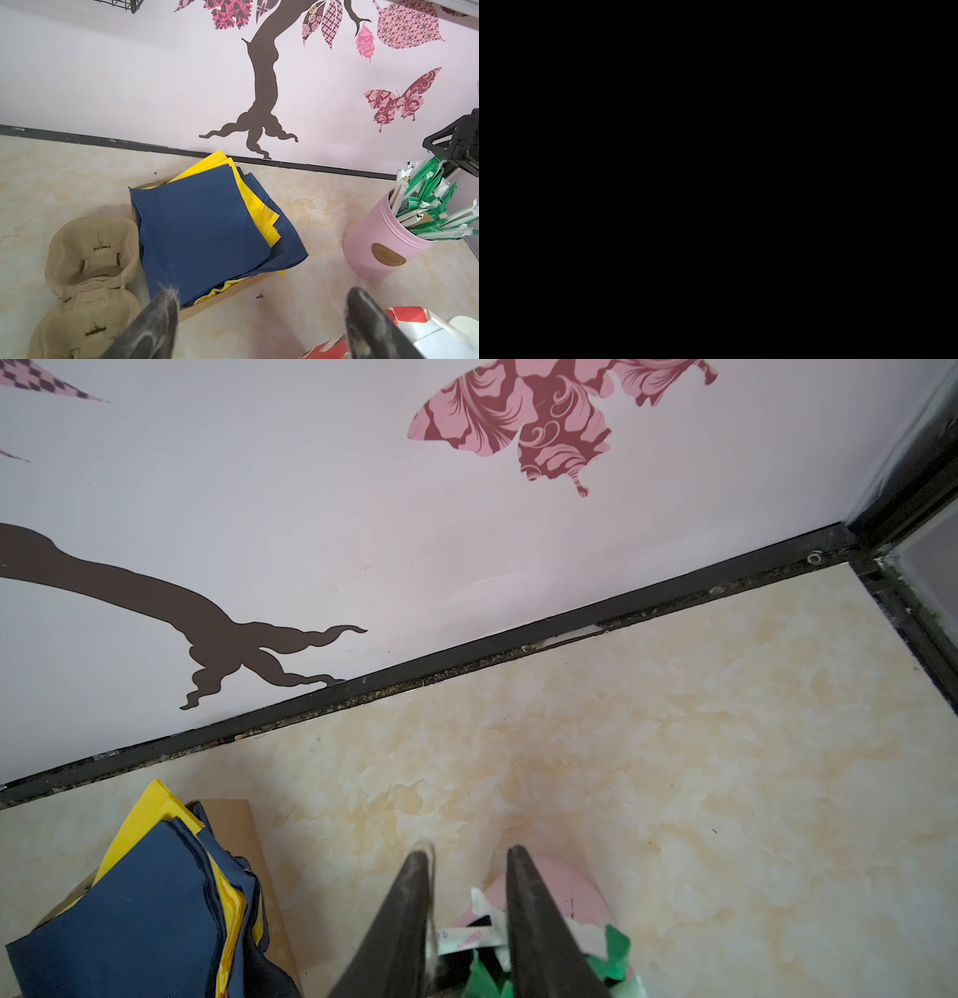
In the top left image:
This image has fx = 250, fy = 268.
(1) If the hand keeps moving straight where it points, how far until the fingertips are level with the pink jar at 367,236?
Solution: Close to 296mm.
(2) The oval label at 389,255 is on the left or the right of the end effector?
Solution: Confirmed: right.
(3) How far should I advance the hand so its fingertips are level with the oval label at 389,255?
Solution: That'd be 262mm.
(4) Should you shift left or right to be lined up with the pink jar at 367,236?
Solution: I'd say right.
